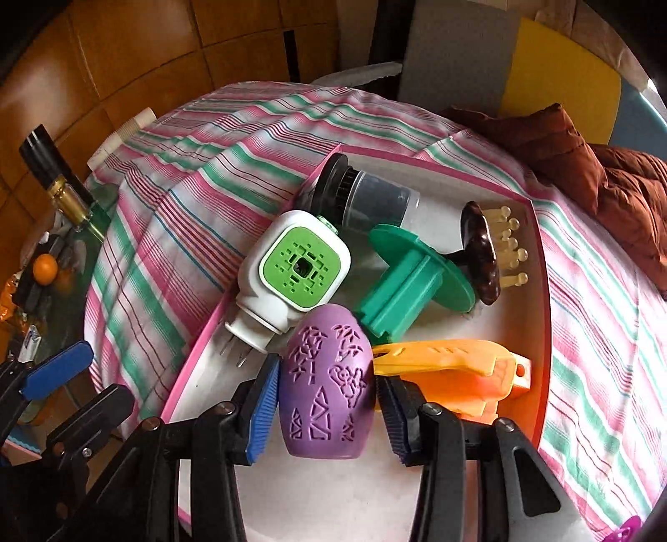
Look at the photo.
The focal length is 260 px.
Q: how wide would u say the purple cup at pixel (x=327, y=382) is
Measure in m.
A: about 0.040 meters
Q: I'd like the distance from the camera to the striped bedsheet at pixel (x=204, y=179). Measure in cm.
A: about 25.0 centimeters
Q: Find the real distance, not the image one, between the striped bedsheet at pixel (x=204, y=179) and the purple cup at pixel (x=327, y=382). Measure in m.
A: about 0.264 meters
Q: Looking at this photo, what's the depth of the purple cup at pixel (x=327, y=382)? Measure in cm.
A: about 9.8 centimeters
